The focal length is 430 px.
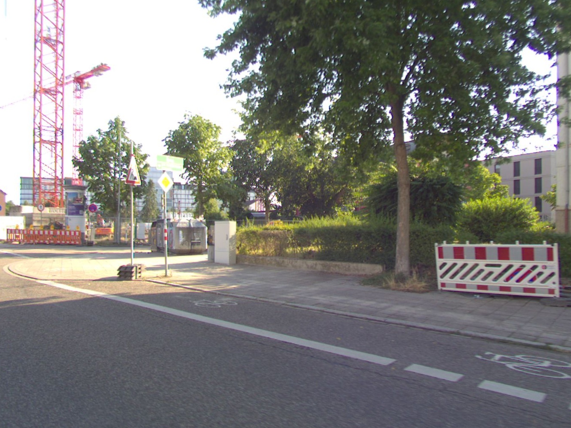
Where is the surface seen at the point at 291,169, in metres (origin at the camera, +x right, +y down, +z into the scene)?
(0.41, -2.87, 28.67)

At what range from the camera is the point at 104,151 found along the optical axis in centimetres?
3078

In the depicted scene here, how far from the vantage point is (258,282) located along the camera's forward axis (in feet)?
35.3

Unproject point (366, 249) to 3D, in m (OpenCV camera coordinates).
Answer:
(2.19, 0.92, 11.52)

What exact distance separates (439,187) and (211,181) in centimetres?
1300

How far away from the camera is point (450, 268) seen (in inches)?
401

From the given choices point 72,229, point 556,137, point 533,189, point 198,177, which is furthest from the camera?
point 533,189

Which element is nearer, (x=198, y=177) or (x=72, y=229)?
(x=198, y=177)

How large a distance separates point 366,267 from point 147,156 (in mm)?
26174

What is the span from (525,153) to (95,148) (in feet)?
91.0

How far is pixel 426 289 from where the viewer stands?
30.4ft

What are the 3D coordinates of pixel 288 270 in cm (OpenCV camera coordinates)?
(9, 167, 1305)

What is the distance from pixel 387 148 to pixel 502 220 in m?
15.5

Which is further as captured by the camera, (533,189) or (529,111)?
(533,189)

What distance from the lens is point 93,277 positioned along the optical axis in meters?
11.3

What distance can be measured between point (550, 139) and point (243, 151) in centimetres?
2881

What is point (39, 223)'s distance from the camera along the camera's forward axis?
117 feet

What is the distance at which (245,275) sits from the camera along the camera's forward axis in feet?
39.7

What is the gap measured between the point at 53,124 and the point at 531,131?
4017 centimetres

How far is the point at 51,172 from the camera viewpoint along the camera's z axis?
127 ft

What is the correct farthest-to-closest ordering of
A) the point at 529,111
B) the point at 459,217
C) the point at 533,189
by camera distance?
the point at 533,189
the point at 459,217
the point at 529,111

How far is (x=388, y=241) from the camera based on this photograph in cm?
1127

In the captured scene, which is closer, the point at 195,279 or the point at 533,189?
the point at 195,279
